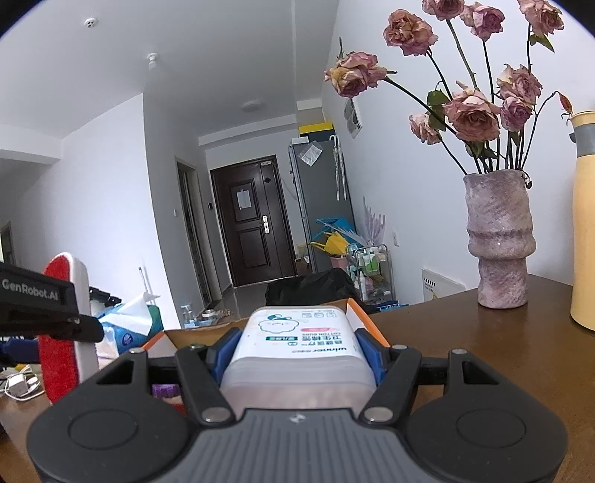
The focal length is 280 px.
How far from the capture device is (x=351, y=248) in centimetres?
230.5

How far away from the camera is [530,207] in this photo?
54.9cm

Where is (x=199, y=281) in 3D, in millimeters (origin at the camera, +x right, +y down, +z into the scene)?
(-1331, 181, 3561)

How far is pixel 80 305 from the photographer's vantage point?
6.26 inches

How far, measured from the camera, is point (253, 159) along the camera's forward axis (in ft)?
14.86

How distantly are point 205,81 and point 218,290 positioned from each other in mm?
2921

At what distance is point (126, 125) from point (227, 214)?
255.2 centimetres

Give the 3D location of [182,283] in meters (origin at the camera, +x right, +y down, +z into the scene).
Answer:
(-1.329, 0.175, 2.955)

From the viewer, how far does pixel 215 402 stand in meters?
0.06

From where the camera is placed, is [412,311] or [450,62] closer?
[412,311]

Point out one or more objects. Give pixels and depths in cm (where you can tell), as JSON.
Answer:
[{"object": "yellow bottle", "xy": [584, 223]}, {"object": "translucent cotton-swab box", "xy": [297, 342], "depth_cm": 10.6}, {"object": "lint brush", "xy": [59, 365]}]

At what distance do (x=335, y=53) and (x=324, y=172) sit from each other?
1.33 m

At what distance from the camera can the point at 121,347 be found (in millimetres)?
355

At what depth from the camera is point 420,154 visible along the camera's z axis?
3.801ft

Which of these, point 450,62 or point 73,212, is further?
point 73,212

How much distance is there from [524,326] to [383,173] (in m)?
1.64

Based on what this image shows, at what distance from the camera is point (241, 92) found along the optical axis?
118.01 inches

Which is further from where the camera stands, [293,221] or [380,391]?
[293,221]
